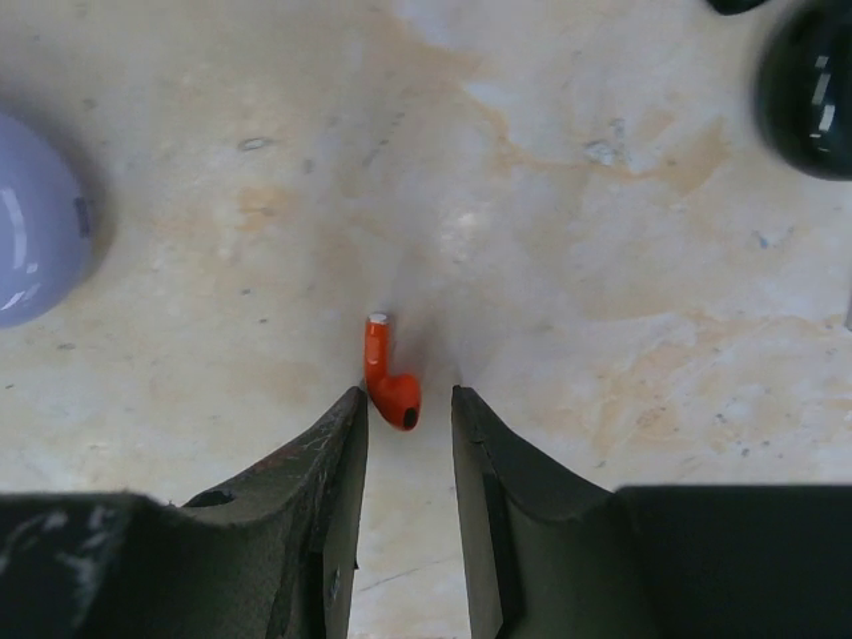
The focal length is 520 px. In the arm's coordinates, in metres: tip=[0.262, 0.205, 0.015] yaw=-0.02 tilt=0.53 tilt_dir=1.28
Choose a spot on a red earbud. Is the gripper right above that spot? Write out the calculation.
Red earbud: pixel (388, 378)
Going straight down, the gripper lands at: (412, 394)
Offset right in the image ≈ -0.006 m
Offset up in the image ≈ 0.005 m
Image right, in the arm's axes = (cos(yaw), sin(yaw)) = (cos(-0.02), sin(-0.02)) = (1.000, -0.020)
Image up, in the arm's axes = (-sin(yaw), cos(yaw)) = (0.020, 1.000)
Move = offset right × image right + offset up × image up = -0.006 × (1.000, -0.020) + 0.005 × (0.020, 1.000) = (-0.006, 0.005) m
New position = tip + move = (0.262, 0.205) + (-0.006, 0.005) = (0.256, 0.210) m
Distance to move = √((-0.006)² + 0.005²) = 0.008 m
Lined up (within 0.02 m)? 0.008 < 0.02, so yes
